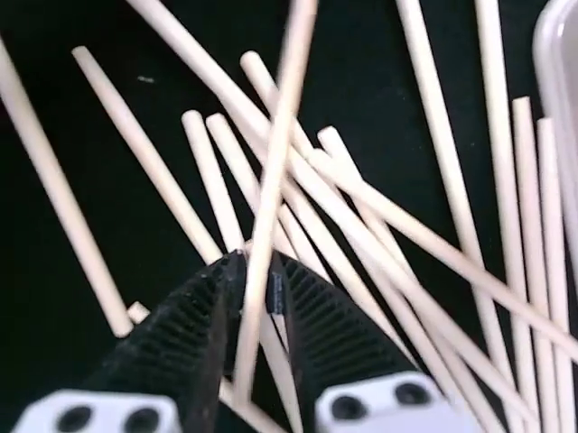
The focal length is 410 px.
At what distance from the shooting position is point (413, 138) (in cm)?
13.4

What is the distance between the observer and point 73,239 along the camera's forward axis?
12.7 cm

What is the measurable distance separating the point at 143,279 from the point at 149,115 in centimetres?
5.2

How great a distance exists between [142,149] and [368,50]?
0.075 metres

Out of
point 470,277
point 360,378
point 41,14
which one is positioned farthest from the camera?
point 470,277

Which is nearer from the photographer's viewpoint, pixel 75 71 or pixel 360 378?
pixel 360 378

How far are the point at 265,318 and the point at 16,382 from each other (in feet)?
0.275

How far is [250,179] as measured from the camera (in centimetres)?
12.9

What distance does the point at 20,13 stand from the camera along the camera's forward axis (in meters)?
0.114

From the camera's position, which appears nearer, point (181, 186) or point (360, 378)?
point (360, 378)

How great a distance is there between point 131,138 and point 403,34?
0.089 metres

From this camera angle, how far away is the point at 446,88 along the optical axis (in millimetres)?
131

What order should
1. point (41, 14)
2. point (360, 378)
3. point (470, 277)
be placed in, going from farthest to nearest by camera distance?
point (470, 277) > point (41, 14) > point (360, 378)

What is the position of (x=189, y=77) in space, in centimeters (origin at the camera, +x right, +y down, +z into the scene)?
(-2.8, -4.0, 12.2)

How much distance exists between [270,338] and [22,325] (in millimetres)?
79

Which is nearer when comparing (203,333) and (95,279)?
(203,333)

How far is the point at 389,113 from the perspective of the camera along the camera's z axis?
0.131 meters

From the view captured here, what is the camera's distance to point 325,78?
0.417 ft

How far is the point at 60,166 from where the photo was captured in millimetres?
123

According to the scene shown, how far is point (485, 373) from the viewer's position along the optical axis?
151 millimetres

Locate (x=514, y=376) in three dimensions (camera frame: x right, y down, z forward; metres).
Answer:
(0.087, 0.063, 0.156)

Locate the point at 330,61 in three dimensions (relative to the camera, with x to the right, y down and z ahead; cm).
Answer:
(1.4, -4.6, 12.6)
